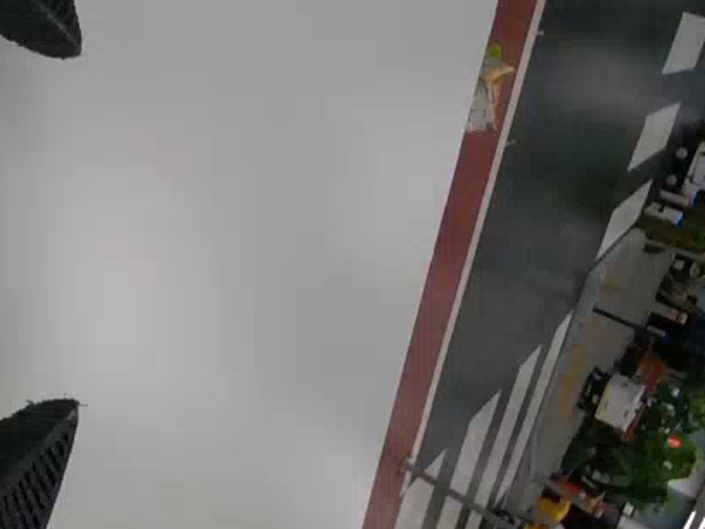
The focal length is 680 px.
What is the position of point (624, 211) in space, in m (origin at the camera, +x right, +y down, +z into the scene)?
(2.888, -0.565, 7.180)

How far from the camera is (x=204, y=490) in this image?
464mm

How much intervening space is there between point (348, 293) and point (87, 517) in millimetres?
236

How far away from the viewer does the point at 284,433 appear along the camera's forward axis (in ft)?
1.732

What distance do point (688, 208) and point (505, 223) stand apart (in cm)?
634.9

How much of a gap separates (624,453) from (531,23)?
941.5cm

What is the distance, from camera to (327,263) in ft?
1.566

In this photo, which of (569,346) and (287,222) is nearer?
(287,222)

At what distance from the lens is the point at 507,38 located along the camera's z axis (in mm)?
2744

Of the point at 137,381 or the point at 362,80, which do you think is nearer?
the point at 137,381

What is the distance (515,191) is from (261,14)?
3.545 meters

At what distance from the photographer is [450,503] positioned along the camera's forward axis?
5.429 m

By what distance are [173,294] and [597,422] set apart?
11293mm

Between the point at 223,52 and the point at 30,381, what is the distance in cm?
17.3

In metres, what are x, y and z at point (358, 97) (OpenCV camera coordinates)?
(0.004, -0.106, 0.427)

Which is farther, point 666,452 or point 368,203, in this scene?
point 666,452

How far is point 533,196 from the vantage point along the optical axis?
4.023m

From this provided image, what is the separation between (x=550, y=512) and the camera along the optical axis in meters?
8.819

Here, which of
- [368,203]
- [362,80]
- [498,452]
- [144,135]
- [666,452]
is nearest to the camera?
[144,135]

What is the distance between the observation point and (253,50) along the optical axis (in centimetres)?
33.1

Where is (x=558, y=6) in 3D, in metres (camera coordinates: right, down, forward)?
(0.976, -1.223, 3.138)

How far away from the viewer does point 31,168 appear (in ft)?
0.846

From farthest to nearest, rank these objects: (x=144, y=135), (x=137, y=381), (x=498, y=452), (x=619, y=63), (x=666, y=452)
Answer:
(x=666, y=452)
(x=498, y=452)
(x=619, y=63)
(x=137, y=381)
(x=144, y=135)
